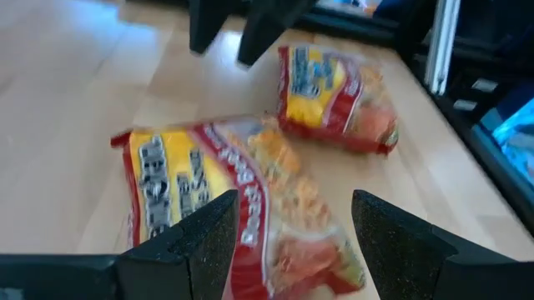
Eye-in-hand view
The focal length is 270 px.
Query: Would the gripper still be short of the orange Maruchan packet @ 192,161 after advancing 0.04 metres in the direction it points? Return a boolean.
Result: True
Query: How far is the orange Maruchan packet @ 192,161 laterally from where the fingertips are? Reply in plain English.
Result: 0.056 metres to the left.
